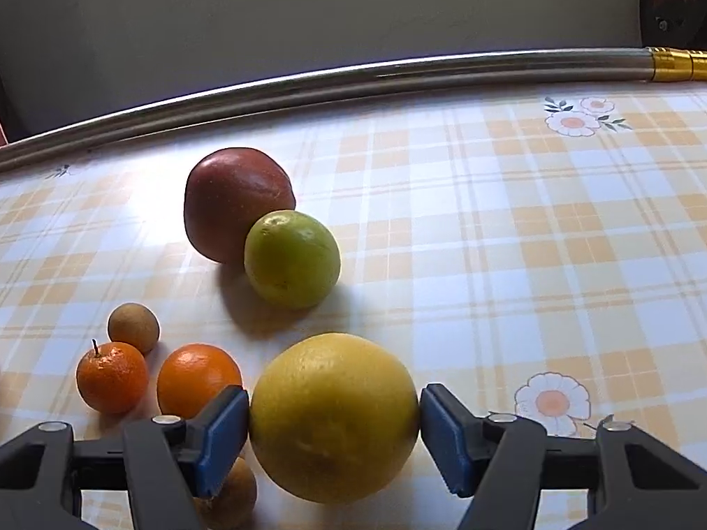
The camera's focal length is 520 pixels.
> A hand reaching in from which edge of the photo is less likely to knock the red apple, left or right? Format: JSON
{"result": "right"}
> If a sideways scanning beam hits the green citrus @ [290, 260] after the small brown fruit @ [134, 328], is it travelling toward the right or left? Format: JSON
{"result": "right"}
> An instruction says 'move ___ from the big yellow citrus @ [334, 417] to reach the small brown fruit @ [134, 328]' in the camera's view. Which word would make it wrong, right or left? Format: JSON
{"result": "right"}
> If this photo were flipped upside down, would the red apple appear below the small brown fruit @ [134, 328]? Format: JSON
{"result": "yes"}
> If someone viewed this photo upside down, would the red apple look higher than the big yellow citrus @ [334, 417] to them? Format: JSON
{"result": "no"}
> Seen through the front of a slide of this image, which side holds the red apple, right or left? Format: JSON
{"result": "left"}
